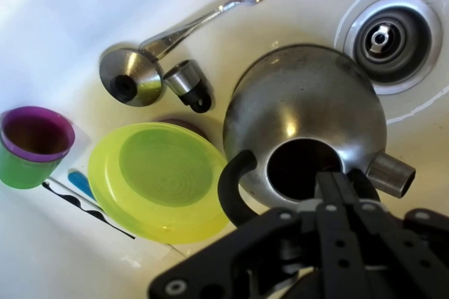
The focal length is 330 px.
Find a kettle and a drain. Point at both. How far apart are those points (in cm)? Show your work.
Kettle: pixel (304, 126), depth ≈ 30.6 cm
Drain: pixel (391, 41), depth ≈ 38.0 cm
Offset across the image ≈ 15.3 cm
Depth offset = 38.0 − 30.6 = 7.4 cm
Straight-line distance = √(offset across the image² + depth offset²) = √(15.3² + 7.4²) = 17.0 cm
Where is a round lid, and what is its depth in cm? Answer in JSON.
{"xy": [156, 165], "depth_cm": 41.0}
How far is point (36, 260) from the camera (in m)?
0.475
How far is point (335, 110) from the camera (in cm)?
31.2
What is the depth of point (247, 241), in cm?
10.4
